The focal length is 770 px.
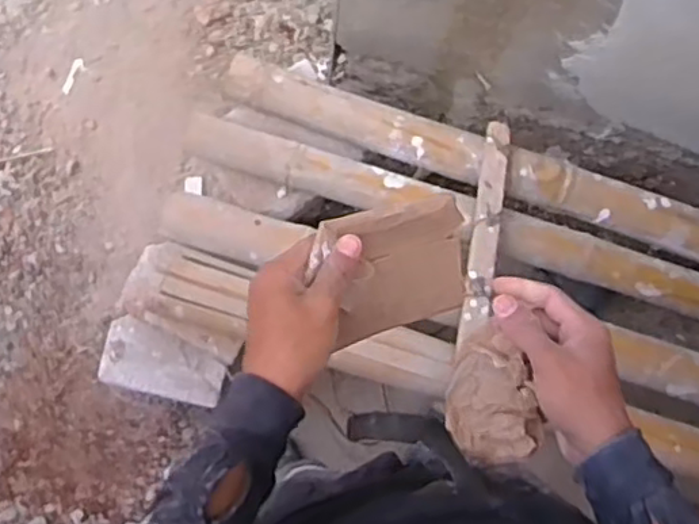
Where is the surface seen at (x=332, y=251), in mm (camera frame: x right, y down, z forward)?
(-12, -9, 531)

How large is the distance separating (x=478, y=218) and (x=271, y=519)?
62.7 centimetres

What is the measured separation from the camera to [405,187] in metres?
1.165

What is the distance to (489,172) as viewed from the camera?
1134 millimetres

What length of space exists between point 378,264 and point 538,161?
674mm

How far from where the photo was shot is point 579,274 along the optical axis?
116.3 cm

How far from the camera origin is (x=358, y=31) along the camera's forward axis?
1.236 meters

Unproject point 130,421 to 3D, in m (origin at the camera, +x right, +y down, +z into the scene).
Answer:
(-0.401, 0.288, 1.412)

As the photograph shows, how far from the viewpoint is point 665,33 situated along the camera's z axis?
1.017 meters

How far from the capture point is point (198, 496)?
1.449ft

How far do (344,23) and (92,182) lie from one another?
65.9cm

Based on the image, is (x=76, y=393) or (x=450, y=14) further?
(x=76, y=393)

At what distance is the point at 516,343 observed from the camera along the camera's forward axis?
56.0 centimetres

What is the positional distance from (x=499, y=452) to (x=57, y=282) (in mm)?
1152

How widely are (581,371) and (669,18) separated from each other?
661 mm

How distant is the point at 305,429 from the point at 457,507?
97.3 cm

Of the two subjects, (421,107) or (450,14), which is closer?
(450,14)

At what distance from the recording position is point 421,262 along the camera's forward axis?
0.578 m

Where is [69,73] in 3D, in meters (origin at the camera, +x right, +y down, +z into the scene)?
(-0.615, -0.417, 1.634)

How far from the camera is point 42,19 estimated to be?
1.689 m
